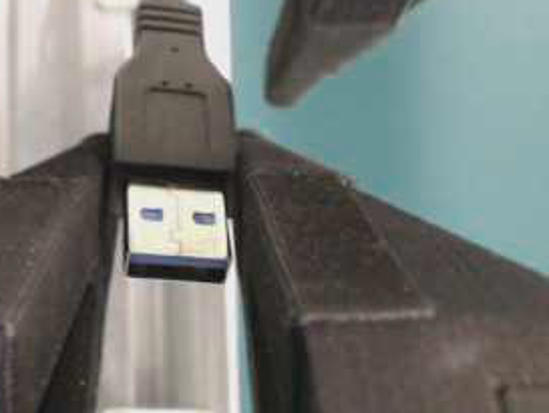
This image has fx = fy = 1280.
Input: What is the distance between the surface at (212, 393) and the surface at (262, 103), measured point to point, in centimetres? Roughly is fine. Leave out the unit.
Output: 6
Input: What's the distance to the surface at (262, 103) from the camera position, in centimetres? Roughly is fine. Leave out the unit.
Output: 27
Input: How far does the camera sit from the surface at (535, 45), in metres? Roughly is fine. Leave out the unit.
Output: 0.28
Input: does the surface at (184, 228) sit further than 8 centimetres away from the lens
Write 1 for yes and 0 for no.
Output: 1
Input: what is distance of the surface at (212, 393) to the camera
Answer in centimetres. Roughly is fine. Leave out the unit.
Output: 24
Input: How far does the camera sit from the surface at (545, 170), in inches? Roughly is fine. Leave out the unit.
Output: 11
